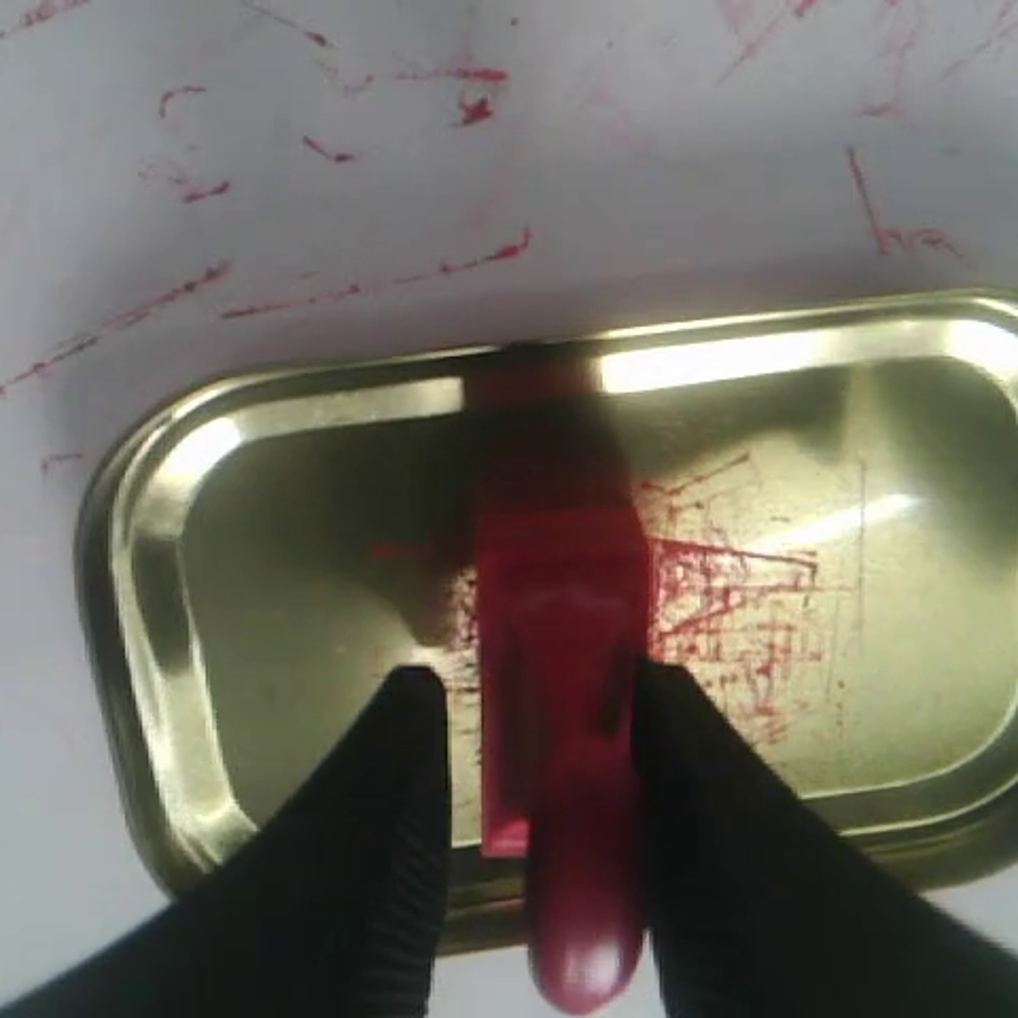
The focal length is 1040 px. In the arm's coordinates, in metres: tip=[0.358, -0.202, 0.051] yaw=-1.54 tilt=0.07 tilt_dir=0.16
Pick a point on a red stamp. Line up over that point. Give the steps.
Red stamp: at (558, 613)
Going straight down, the gripper lands at: (538, 739)
Offset right in the picture ≈ 0.002 m
Offset up in the picture ≈ 0.014 m
Picture right, in the arm's axes = (cos(yaw), sin(yaw)) = (cos(-1.54), sin(-1.54)) = (0.031, -1.000)
Picture up, in the arm's axes = (-sin(yaw), cos(yaw)) = (1.000, 0.031)
Move = offset right × picture right + offset up × picture up = 0.002 × (0.031, -1.000) + 0.014 × (1.000, 0.031) = (0.014, -0.002) m
Goal = tip + move = (0.358, -0.202) + (0.014, -0.002) = (0.372, -0.204) m
Distance to move = √(0.014² + (-0.002)²) = 0.014 m
Lined up already (within 0.02 m)? 0.014 < 0.02, so yes
